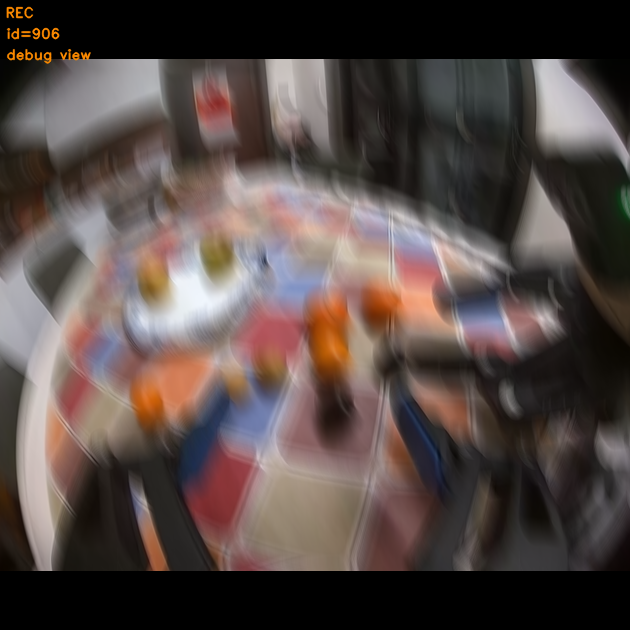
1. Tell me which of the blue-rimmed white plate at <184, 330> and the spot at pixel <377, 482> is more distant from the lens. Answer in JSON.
{"estimate": "blue-rimmed white plate at <184, 330>"}
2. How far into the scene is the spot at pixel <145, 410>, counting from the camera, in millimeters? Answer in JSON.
{"estimate_mm": 155}
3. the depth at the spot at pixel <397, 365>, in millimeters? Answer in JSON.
{"estimate_mm": 179}
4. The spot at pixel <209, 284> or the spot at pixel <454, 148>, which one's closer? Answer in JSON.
{"estimate": "spot at pixel <209, 284>"}
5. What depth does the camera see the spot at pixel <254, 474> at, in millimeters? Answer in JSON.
{"estimate_mm": 142}
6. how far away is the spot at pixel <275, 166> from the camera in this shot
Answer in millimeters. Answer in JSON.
{"estimate_mm": 2009}
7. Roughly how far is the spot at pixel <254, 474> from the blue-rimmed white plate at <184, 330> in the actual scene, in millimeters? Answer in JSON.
{"estimate_mm": 166}
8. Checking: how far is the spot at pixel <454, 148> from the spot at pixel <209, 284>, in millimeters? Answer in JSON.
{"estimate_mm": 1428}
